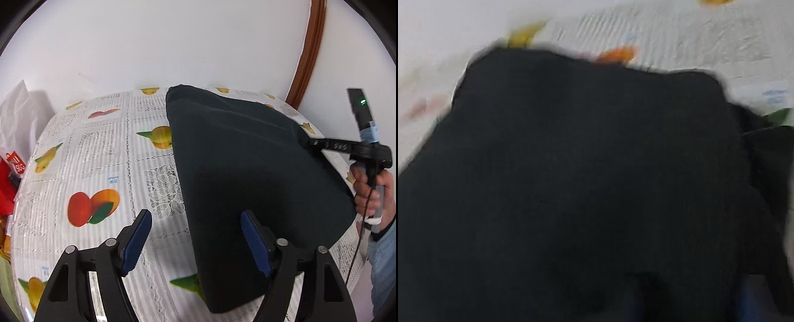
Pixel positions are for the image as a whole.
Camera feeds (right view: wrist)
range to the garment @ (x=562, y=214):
13.9cm
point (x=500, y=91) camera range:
22.3cm
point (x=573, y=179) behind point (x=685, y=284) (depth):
4.4cm
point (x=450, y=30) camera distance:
50.8cm
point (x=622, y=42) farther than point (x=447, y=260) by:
21.6cm
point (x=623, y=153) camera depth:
14.2cm
